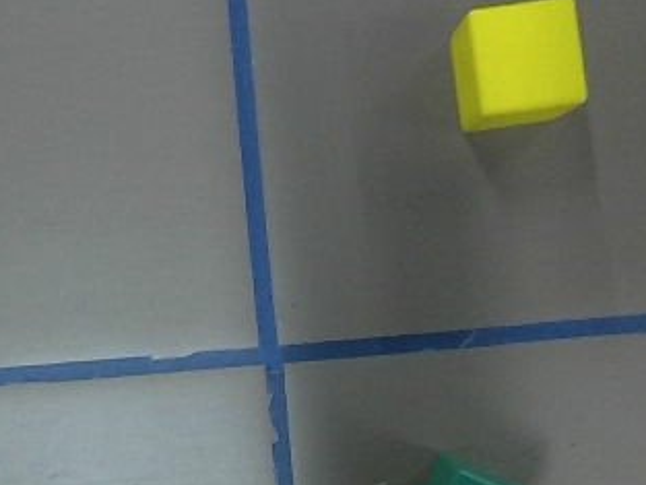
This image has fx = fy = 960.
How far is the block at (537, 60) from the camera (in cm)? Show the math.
Real size ≈ 5.8 cm
Edges: (455, 72), (582, 54)
Apparent size = √((582 − 455)² + (72 − 54)²) = 128 px
Depth = focal length × real size / apparent size = 960 × 5.8 / 128 = 43.5 cm
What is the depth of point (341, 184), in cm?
49.5
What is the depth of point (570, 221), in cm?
49.5
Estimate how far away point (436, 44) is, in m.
0.489
